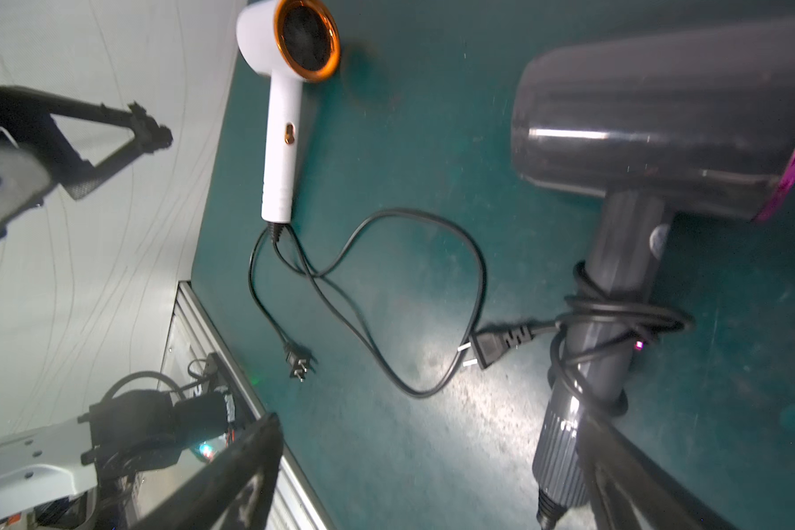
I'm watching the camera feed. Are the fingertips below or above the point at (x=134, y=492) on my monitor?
In the photo, the fingertips are above the point at (x=134, y=492).
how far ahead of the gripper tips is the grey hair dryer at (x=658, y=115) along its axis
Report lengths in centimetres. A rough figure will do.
It's 8 centimetres.
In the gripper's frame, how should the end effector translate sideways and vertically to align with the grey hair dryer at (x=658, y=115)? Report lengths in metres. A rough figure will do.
Move 0.10 metres to the right and 0.08 metres up.
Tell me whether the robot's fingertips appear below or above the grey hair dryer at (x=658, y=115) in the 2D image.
In the 2D image, the robot's fingertips are below the grey hair dryer at (x=658, y=115).
